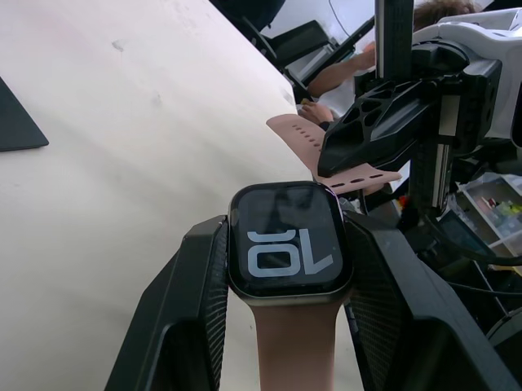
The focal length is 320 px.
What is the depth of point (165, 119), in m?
0.24
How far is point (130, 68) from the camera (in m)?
0.25
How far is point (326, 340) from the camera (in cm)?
8.9
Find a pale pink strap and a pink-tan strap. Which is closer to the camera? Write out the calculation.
Pale pink strap: at (302, 134), depth ≈ 14.5 cm
Pink-tan strap: at (296, 336), depth ≈ 8.8 cm
Depths: 8.8 < 14.5
Closer to the camera: pink-tan strap
